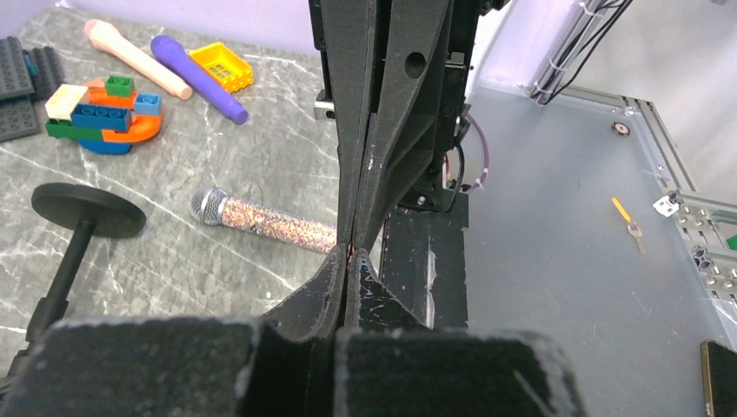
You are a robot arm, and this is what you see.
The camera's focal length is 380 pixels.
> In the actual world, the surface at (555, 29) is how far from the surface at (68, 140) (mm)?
Approximately 857 mm.
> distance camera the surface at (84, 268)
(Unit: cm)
Looks like 44.6 cm.
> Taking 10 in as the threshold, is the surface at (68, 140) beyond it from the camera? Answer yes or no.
Yes.
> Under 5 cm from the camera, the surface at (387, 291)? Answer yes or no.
No.
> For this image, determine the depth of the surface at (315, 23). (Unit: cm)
16.2 cm.
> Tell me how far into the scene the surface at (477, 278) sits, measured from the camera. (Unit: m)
0.516 m or so.
